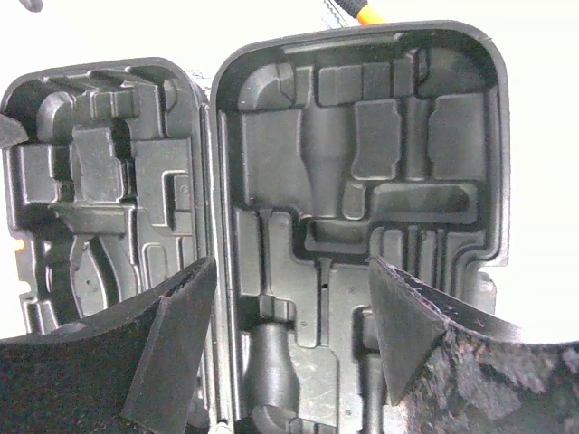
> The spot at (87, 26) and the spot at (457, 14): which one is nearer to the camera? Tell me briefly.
The closer one is the spot at (457, 14).
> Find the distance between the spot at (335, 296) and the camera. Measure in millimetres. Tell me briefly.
It's about 195 mm away.
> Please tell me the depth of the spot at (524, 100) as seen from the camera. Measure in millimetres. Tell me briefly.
Roughly 187 mm.
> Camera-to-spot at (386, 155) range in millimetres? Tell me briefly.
It's about 177 mm away.
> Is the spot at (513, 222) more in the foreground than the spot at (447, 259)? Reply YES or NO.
NO
